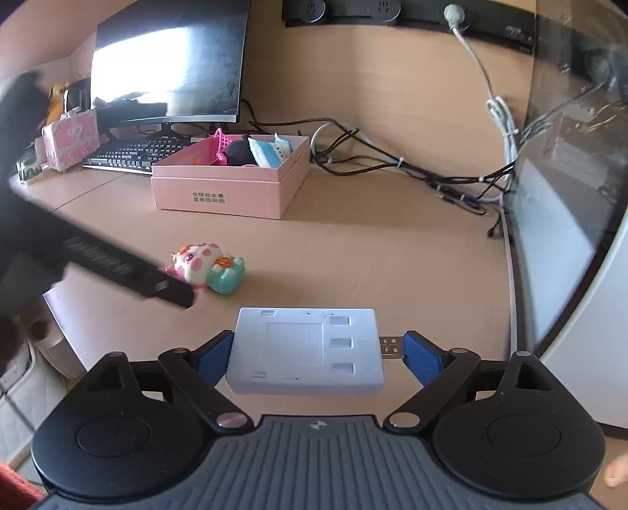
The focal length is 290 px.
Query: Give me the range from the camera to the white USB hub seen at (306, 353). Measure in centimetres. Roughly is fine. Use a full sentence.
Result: The camera is separated from the white USB hub seen at (306, 353) by 12 centimetres.
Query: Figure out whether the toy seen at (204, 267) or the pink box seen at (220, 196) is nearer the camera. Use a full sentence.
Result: Of the pink box seen at (220, 196) and the toy seen at (204, 267), the lower depth value goes to the toy.
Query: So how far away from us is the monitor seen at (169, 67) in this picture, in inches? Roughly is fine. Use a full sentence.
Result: The depth of the monitor seen at (169, 67) is 20 inches.
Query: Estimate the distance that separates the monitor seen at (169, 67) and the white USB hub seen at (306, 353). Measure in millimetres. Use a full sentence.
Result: Taking depth into account, the monitor seen at (169, 67) and the white USB hub seen at (306, 353) are 730 millimetres apart.
